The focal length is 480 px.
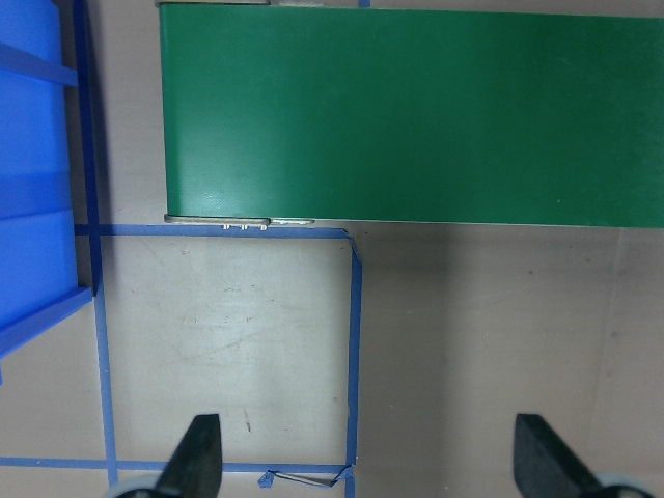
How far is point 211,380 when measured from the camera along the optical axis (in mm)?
466

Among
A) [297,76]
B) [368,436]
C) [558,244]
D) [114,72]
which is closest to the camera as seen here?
[297,76]

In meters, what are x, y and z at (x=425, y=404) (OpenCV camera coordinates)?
(0.089, 0.150, 0.471)

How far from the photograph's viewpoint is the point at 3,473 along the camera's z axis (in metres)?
0.48

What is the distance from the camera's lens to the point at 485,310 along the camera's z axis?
1.485 feet

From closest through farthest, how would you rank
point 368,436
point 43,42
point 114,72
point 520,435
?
point 520,435 < point 43,42 < point 114,72 < point 368,436

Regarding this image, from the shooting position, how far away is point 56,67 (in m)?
0.38

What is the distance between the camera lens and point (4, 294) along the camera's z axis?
0.34 meters

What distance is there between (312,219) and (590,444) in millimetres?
367

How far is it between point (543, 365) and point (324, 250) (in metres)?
0.24

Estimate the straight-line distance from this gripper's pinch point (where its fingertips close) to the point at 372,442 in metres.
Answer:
0.35

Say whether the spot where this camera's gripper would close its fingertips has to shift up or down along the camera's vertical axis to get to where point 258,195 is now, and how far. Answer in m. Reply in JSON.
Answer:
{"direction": "up", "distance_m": 0.099}

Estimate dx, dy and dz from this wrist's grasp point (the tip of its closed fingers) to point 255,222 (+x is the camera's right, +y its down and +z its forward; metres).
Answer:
(-0.073, -0.079, 0.206)

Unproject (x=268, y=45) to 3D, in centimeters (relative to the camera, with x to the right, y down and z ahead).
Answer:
(-4.7, -14.6, 34.2)

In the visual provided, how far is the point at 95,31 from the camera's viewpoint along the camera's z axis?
0.41m

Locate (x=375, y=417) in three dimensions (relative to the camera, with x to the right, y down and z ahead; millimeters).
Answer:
(40, 164, 474)

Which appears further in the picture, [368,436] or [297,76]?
[368,436]

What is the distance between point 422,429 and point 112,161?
1.264 ft

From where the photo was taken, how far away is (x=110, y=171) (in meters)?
0.43

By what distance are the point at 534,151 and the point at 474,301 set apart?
154mm

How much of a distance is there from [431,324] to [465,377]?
64mm

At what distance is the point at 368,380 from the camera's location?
466 millimetres

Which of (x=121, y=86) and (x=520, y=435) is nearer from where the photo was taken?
(x=520, y=435)

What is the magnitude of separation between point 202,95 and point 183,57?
0.03m

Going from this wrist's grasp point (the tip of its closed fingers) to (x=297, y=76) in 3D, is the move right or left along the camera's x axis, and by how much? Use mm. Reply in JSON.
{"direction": "left", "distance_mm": 39}

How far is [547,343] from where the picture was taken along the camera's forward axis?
1.506 ft

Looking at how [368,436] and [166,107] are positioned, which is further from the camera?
[368,436]
